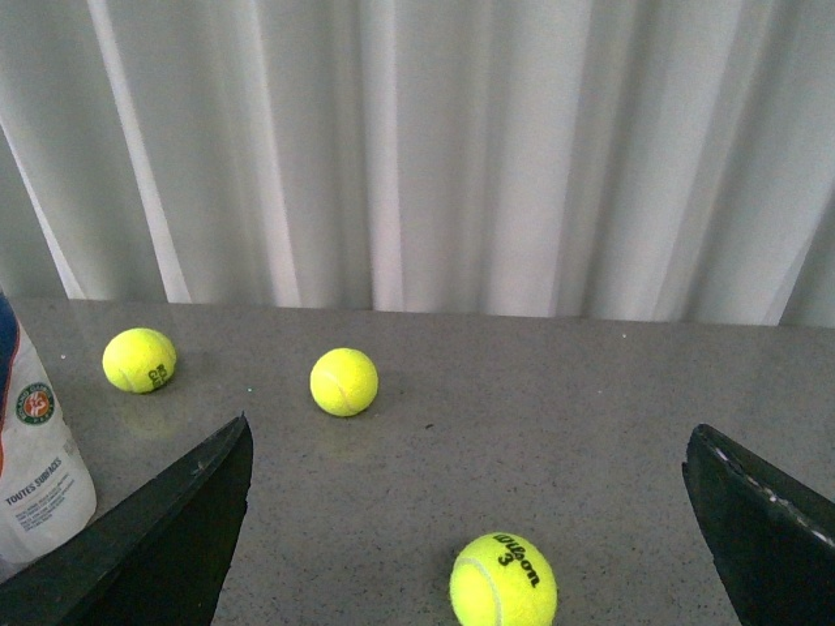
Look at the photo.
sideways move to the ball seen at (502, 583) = Right: 4.2 cm.
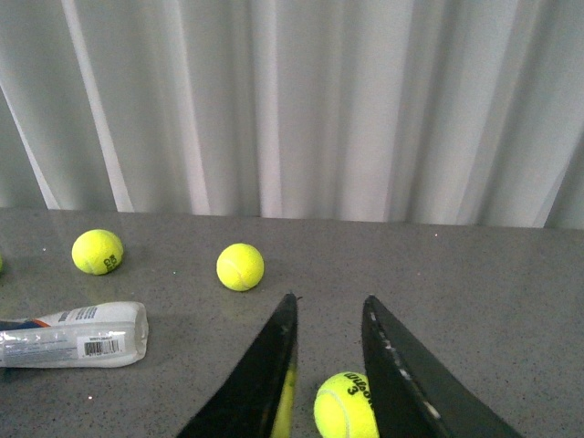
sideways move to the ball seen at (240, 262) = Left: 8.0 cm.
